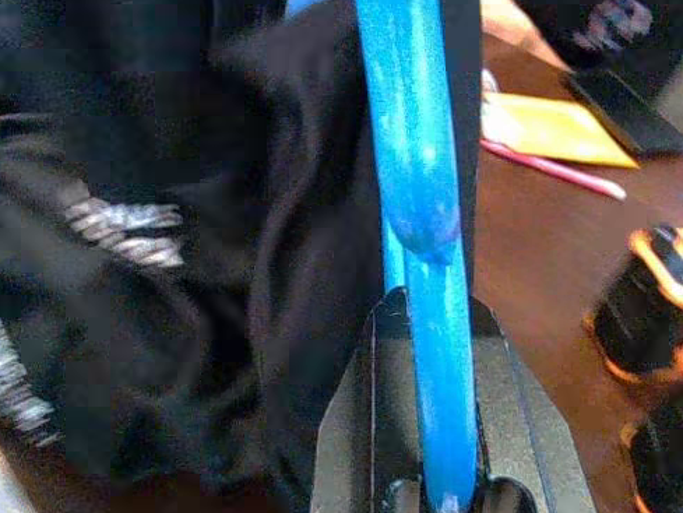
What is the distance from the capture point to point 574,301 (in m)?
0.430

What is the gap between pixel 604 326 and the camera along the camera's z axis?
1.273ft

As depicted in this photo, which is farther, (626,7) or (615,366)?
(626,7)

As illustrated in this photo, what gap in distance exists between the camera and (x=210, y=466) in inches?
10.70

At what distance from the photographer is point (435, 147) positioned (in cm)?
5.6

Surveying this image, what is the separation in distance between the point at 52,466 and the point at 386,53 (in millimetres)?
315

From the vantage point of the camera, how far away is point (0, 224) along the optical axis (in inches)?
10.96

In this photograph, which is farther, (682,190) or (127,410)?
(682,190)

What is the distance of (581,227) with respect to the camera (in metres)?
0.496

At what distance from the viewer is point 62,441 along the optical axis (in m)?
0.274

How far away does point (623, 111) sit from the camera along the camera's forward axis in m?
0.646

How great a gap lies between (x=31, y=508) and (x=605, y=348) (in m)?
0.354

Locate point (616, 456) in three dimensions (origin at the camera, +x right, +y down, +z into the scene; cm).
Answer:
(17.0, 12.3, 34.3)

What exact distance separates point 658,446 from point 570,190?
11.33 inches

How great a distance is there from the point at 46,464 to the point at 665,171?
0.606 m

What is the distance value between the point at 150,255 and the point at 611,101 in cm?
62.1

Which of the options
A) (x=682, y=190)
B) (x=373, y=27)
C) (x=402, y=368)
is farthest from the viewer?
(x=682, y=190)

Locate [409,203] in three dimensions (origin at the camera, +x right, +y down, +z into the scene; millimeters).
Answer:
(7, -6, 57)

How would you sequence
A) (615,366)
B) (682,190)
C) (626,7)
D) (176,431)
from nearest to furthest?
(176,431) < (615,366) < (682,190) < (626,7)

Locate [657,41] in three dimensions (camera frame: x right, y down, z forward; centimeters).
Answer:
(47.4, -32.3, 79.2)

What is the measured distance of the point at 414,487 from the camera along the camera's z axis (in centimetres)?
6.4

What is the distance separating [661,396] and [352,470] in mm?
384

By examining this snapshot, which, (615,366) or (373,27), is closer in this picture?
(373,27)
